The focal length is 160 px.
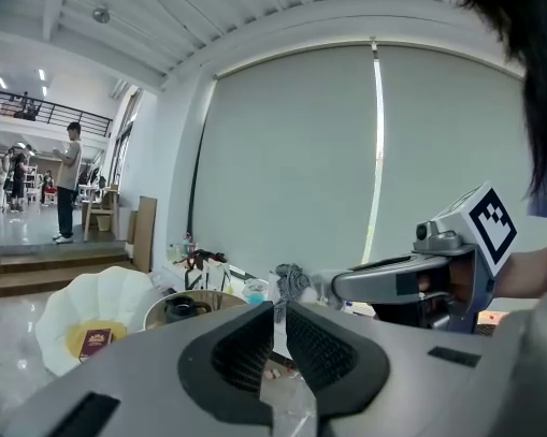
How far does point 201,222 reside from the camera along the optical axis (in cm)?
159.0

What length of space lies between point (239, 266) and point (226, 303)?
13.17 inches

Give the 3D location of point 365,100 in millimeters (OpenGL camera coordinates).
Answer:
(617, 807, -867)

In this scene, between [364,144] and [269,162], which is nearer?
[364,144]

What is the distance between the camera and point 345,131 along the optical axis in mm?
941

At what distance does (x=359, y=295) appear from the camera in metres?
0.131

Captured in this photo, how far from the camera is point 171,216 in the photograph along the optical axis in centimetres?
151.9

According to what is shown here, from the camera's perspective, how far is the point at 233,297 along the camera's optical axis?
1.036 m

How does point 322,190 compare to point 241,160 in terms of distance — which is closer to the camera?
point 322,190

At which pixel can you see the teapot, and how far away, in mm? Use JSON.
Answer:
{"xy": [183, 308], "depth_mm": 520}

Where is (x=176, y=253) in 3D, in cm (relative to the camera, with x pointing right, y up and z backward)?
(-99.3, -36.1, -152.0)

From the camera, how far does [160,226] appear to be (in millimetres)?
1559

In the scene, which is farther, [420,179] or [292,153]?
[292,153]

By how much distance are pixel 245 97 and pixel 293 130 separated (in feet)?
2.369

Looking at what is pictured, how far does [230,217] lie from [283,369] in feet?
4.115

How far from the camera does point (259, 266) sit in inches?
48.85

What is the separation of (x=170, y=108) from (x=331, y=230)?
7.704ft

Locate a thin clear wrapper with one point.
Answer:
[296,409]

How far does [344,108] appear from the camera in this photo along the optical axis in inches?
36.99
